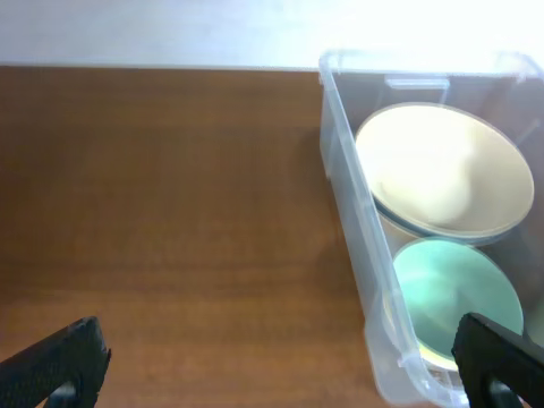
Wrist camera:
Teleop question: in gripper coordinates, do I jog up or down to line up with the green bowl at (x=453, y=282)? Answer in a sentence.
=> In gripper coordinates, pointing straight at the green bowl at (x=453, y=282) requires the gripper to move down.
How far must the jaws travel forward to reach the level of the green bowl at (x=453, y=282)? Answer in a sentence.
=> The remaining forward travel before the fingers are even with the green bowl at (x=453, y=282) is 233 mm.
